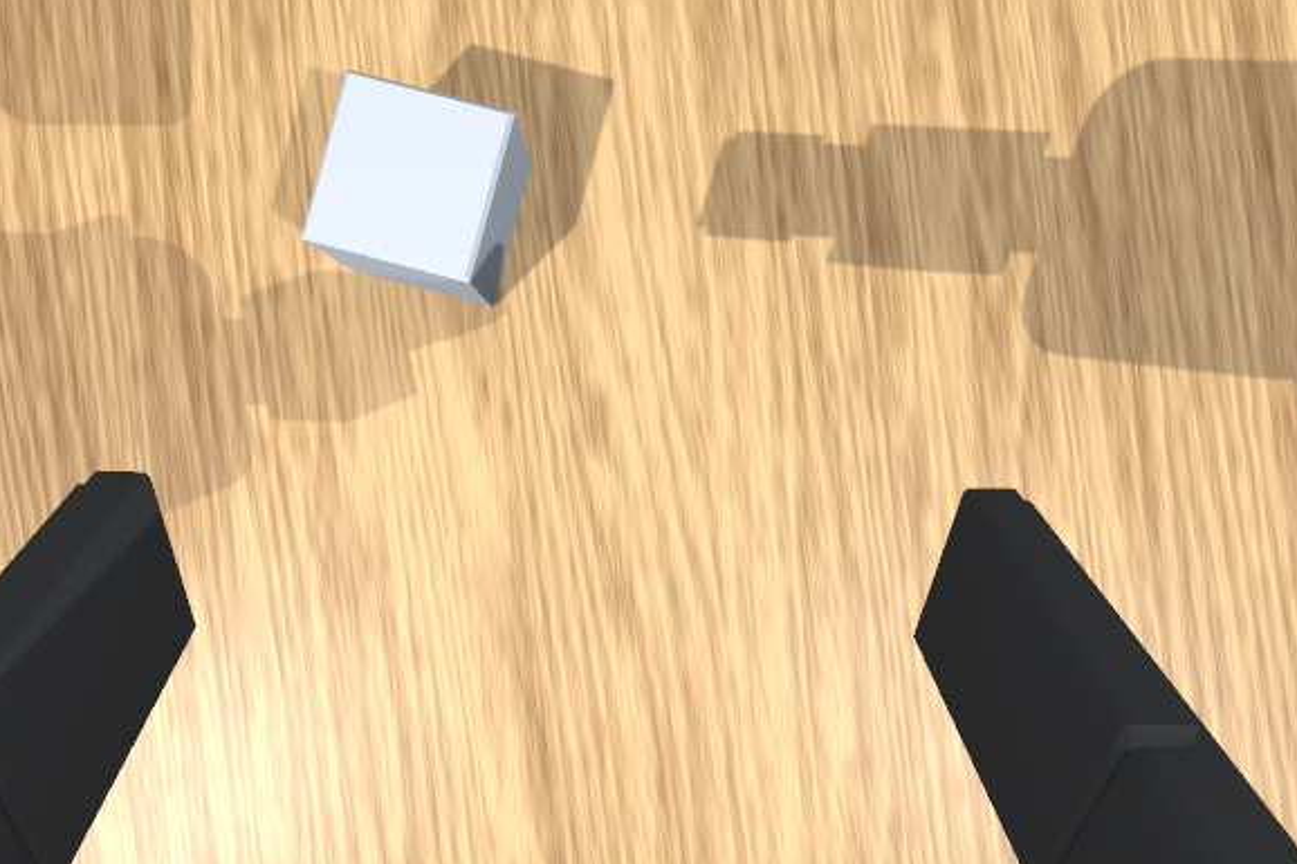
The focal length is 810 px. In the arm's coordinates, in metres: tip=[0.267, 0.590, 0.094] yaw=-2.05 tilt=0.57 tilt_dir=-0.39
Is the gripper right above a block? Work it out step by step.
Block: at (418, 187)
Going straight down, the gripper lands at: (588, 478)
Error right in the image ≈ -0.034 m
Error up in the image ≈ 0.060 m
Image right, in the arm's axes = (cos(yaw), sin(yaw)) = (cos(-2.05), sin(-2.05)) = (-0.461, -0.887)
Image up, in the arm's axes = (-sin(yaw), cos(yaw)) = (0.887, -0.461)
Move = error right * image right + error up * image up = -0.034 * (-0.461, -0.887) + 0.060 * (0.887, -0.461) = (0.069, 0.002) m
Target = tip + move = (0.267, 0.590) + (0.069, 0.002) = (0.336, 0.592) m
Length of the move = sqrt(0.069^2 + 0.002^2) = 0.069 m
Lined up (within 0.02 m)? 0.069 >= 0.02, so no
